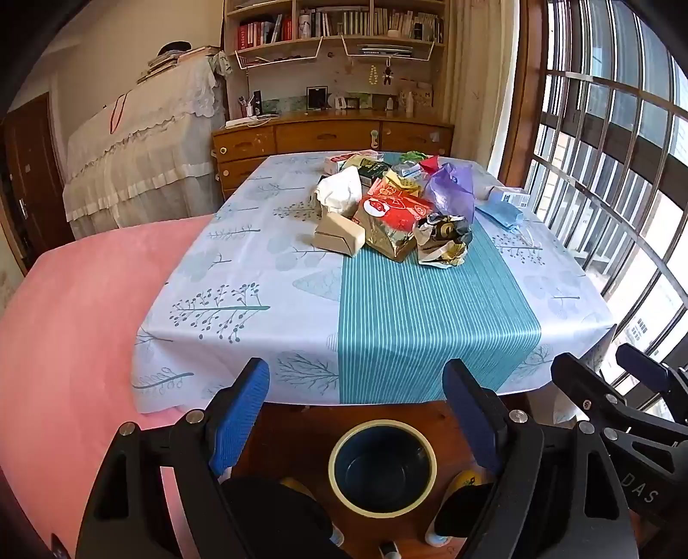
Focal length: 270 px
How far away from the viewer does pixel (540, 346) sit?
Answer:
10.4 inches
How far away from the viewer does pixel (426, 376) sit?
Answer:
11.4 inches
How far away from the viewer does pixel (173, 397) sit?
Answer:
11.7 inches
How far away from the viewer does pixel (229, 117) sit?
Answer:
45.7 inches
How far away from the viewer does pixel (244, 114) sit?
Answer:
43.6 inches
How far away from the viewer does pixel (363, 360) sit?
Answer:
10.3 inches
